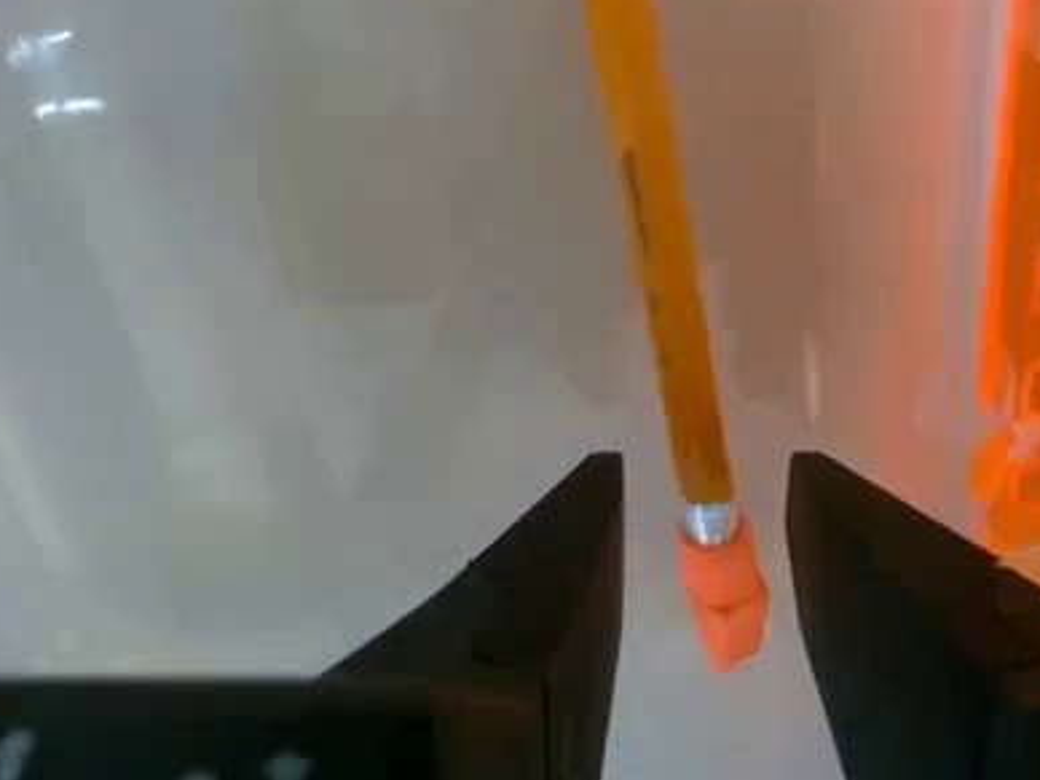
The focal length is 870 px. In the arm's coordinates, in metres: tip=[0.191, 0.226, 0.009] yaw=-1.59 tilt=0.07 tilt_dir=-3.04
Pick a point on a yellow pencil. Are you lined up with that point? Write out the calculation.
Yellow pencil: pixel (658, 261)
Spot straight below the gripper: (722, 466)
Gap right in the picture ≈ -0.008 m
Gap up in the picture ≈ 0.026 m
Picture right, in the arm's axes = (cos(yaw), sin(yaw)) = (cos(-1.59), sin(-1.59)) = (-0.019, -1.000)
Picture up, in the arm's axes = (-sin(yaw), cos(yaw)) = (1.000, -0.019)
Move = gap right · picture right + gap up · picture up = -0.008 · (-0.019, -1.000) + 0.026 · (1.000, -0.019) = (0.026, 0.008) m
New position = tip + move = (0.191, 0.226) + (0.026, 0.008) = (0.217, 0.234) m
Length of the move = √(0.026² + 0.008²) = 0.027 m
Lined up (within 0.02 m)? 0.027 ≥ 0.02, so no
